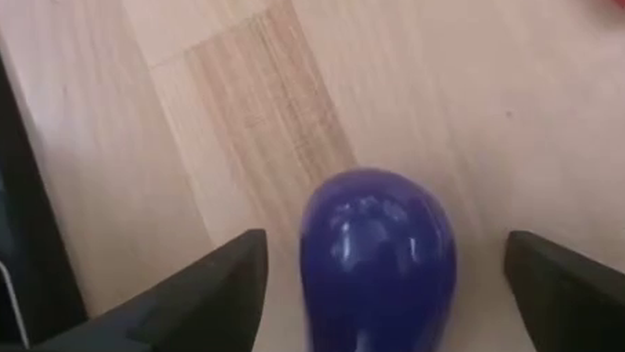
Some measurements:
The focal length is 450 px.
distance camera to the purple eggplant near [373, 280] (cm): 8.9
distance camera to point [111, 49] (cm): 14.3
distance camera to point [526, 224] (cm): 10.6
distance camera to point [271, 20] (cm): 12.7
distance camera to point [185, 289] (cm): 7.2
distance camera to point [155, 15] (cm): 13.8
